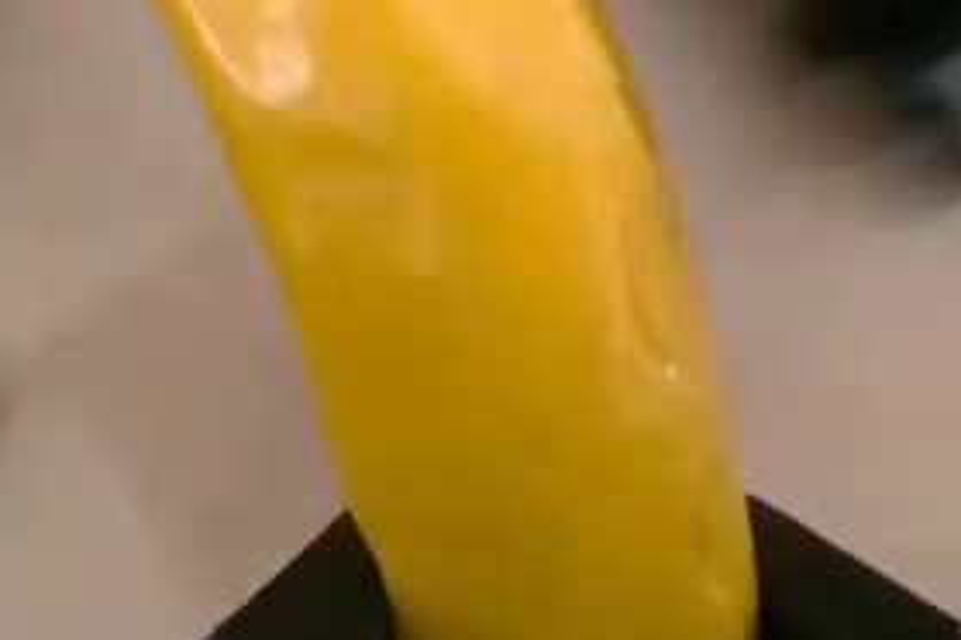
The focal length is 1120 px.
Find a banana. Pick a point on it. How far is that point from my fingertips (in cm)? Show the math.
Where the fingertips would meet: at (574, 531), depth ~ 10.9 cm
Banana: at (470, 311), depth ~ 7.4 cm
Ahead = object depth - fingertip depth = 7.4 - 10.9 = -3.5 cm
Right of the fingertips ~ -1.0 cm
Down from the fingertips ~ -2.0 cm
Distance = sqrt(ahead**2 + right**2 + down**2) = sqrt((-3.5)**2 + (-1.0)**2 + (-2.0)**2) = 4.2 cm
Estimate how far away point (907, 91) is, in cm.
16.3
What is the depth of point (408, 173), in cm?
7.2
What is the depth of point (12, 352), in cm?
19.3
